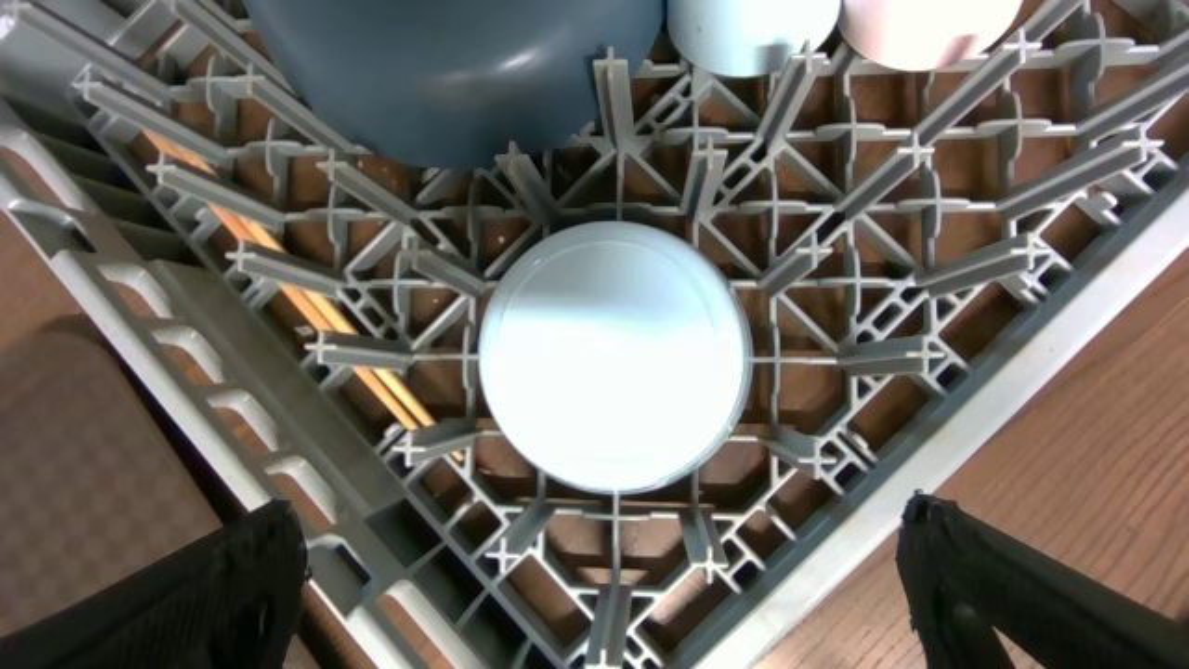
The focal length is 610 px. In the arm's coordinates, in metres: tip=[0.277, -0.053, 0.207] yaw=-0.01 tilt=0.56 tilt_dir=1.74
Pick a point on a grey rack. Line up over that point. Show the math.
Grey rack: at (121, 235)
Where the gripper would land: (629, 467)
Gap right in the image ~ -0.246 m
Gap up in the image ~ 0.102 m
Image right, in the arm's axes = (cos(yaw), sin(yaw)) = (cos(-0.01), sin(-0.01)) = (1.000, -0.010)
Image up, in the arm's axes = (-sin(yaw), cos(yaw)) = (0.010, 1.000)
Move = gap right * image right + gap up * image up = -0.246 * (1.000, -0.010) + 0.102 * (0.010, 1.000) = (-0.245, 0.104) m
New position = tip + move = (0.277, -0.053) + (-0.245, 0.104) = (0.032, 0.051) m
Distance to move = sqrt((-0.245)**2 + 0.104**2) = 0.266 m
Lined up to begin with (within 0.02 m)? 0.266 >= 0.02, so no
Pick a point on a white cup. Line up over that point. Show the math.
White cup: at (736, 36)
Where the gripper would land: (629, 467)
Gap right in the image ~ 0.044 m
Gap up in the image ~ 0.174 m
Image right, in the arm's axes = (cos(yaw), sin(yaw)) = (cos(-0.01), sin(-0.01)) = (1.000, -0.010)
Image up, in the arm's axes = (-sin(yaw), cos(yaw)) = (0.010, 1.000)
Move = gap right * image right + gap up * image up = 0.044 * (1.000, -0.010) + 0.174 * (0.010, 1.000) = (0.046, 0.174) m
New position = tip + move = (0.277, -0.053) + (0.046, 0.174) = (0.323, 0.121) m
Distance to move = sqrt(0.046**2 + 0.174**2) = 0.180 m
Lined up to begin with (within 0.02 m)? 0.180 >= 0.02, so no
